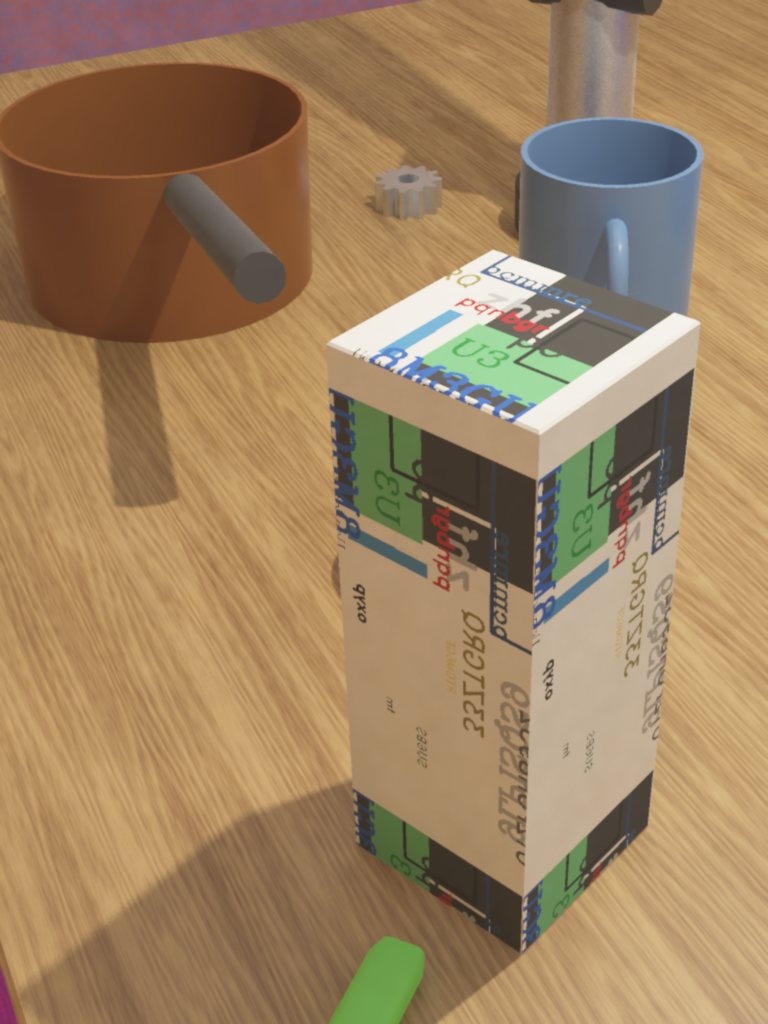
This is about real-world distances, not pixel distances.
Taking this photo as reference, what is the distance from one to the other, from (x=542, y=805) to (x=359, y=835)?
0.089 m

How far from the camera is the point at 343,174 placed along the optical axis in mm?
987

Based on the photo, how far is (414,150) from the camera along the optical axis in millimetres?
1017

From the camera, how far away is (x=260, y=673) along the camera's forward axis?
59.2 cm

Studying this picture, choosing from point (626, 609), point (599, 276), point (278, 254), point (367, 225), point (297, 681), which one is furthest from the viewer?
point (367, 225)

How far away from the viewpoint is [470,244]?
2.944 ft

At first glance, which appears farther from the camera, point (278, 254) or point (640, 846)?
point (278, 254)

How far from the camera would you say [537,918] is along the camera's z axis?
0.478m

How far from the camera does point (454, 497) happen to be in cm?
39.8

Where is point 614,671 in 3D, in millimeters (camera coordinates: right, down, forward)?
(69, 48, 451)

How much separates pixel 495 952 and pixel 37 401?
0.405 metres

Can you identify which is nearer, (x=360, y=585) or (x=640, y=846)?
(x=360, y=585)

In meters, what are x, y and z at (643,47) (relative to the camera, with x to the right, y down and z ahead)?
(0.201, -0.359, 1.169)

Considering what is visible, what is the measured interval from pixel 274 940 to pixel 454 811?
76 millimetres

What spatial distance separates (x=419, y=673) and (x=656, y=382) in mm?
112

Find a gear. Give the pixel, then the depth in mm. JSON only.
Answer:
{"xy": [408, 192], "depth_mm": 921}

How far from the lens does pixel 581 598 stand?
0.416 meters

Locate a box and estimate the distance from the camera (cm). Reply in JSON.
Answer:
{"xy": [507, 578], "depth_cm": 39.8}

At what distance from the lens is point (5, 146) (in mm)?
828
